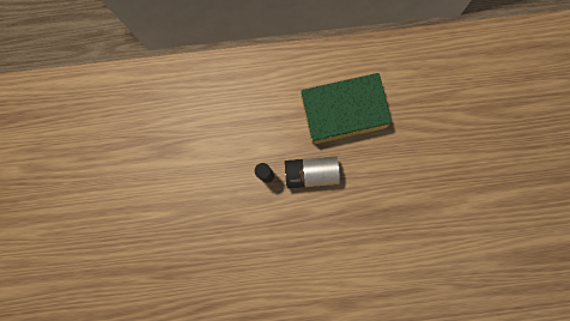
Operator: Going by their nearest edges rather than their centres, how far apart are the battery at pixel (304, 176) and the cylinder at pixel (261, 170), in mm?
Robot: 14
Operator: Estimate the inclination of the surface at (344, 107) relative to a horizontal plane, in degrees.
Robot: 0
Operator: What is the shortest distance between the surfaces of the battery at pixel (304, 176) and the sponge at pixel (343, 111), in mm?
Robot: 19
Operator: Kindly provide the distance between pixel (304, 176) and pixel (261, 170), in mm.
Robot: 50
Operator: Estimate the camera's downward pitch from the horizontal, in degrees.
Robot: 81
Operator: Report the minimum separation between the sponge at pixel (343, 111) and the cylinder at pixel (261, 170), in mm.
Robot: 58
